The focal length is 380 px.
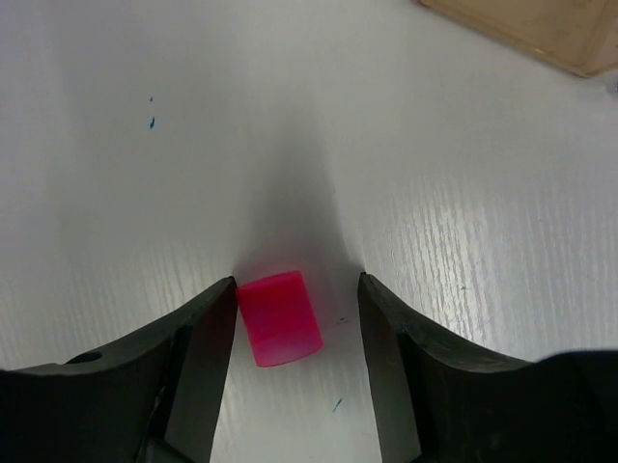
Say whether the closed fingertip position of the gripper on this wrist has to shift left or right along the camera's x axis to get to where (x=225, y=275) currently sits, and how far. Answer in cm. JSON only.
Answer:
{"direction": "left", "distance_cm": 2.9}

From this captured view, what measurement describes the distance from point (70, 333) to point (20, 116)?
0.089m

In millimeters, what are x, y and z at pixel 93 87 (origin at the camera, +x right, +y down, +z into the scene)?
(-83, -56, 145)

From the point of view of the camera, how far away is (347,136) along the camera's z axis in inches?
5.72

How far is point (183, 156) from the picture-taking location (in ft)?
0.483

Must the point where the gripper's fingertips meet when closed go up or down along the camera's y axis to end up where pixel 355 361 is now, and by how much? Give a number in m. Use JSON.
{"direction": "down", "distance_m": 0.033}

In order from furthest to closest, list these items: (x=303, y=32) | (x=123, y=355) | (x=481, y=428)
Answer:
1. (x=303, y=32)
2. (x=123, y=355)
3. (x=481, y=428)

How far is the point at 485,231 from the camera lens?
14.9 cm

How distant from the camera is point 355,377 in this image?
157 mm

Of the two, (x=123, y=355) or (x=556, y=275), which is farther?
(x=556, y=275)

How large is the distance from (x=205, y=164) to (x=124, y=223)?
0.040 metres

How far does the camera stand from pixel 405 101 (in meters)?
0.143

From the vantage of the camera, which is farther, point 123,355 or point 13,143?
point 13,143

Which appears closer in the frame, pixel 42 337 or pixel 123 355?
pixel 123 355

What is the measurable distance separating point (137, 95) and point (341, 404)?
5.81 inches

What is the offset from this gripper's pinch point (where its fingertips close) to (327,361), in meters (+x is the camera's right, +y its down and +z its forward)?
(0.012, 0.033, 0.007)

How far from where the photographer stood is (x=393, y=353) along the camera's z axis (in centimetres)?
7.4

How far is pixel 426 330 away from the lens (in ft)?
0.292

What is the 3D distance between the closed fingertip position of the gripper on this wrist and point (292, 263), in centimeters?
0.8

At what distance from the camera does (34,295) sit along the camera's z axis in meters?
0.155

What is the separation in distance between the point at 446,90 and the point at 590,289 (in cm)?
9.8

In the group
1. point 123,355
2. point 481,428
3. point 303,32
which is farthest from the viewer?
point 303,32

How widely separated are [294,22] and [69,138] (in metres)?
0.098

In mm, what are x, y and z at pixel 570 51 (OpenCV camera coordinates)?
(90, -64, 132)

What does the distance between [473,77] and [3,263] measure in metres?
0.200

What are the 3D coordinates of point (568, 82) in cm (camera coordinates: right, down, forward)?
(9.6, -5.7, 14.1)

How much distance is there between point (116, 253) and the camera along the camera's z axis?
0.152 m
